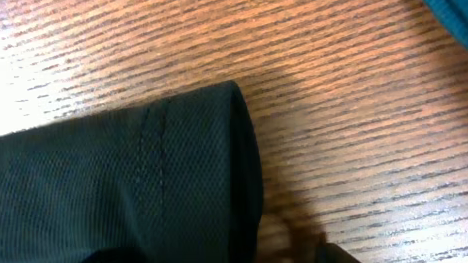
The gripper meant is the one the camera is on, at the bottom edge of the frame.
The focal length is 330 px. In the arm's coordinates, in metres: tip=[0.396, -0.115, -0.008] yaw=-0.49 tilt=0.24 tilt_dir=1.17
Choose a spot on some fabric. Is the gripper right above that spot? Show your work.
Fabric: pixel (133, 179)
Going straight down, the gripper lands at: (226, 256)
Offset right in the image ≈ -0.021 m
Offset up in the image ≈ 0.029 m
Image right, in the arm's axes = (cos(yaw), sin(yaw)) = (cos(-0.49), sin(-0.49)) = (0.882, -0.471)
Image up, in the arm's axes = (-sin(yaw), cos(yaw)) = (0.471, 0.882)
Move = offset right * image right + offset up * image up = -0.021 * (0.882, -0.471) + 0.029 * (0.471, 0.882) = (-0.005, 0.035) m
Target = tip + move = (0.396, -0.115) + (-0.005, 0.035) = (0.391, -0.080) m
Length of the move = sqrt((-0.005)^2 + 0.035^2) = 0.035 m
Lined up (within 0.02 m)? 0.035 >= 0.02, so no
